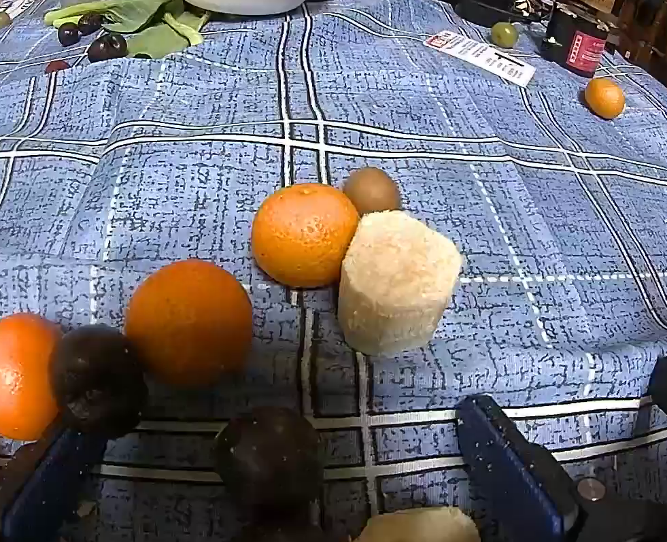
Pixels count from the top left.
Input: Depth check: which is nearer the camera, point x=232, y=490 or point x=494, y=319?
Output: point x=232, y=490
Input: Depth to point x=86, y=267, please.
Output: around 0.12m
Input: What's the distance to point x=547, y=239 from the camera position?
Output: around 0.16m
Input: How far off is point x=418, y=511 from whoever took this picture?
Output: around 0.08m
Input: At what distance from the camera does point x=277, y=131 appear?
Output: around 0.18m
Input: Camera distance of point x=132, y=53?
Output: around 0.23m
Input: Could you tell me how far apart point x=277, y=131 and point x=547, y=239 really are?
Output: around 0.13m
